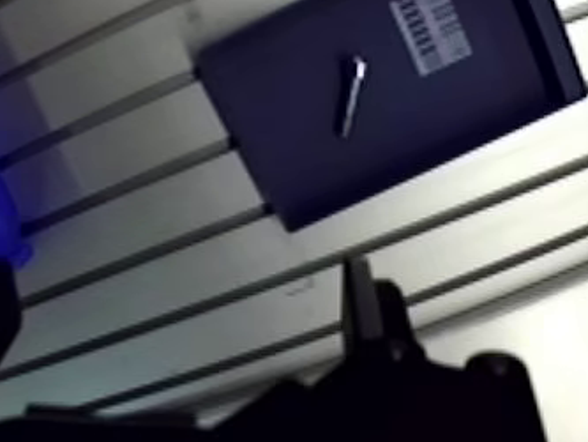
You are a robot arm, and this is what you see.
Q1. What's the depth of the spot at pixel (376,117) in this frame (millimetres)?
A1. 420 mm

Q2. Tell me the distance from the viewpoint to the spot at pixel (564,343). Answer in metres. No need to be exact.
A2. 0.47 m

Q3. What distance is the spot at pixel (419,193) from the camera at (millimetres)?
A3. 445 mm

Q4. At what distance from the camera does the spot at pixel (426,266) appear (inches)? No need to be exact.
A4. 18 in

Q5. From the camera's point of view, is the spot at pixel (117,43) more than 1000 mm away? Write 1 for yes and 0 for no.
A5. 0

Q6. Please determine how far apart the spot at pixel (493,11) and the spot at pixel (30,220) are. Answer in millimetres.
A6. 341 mm

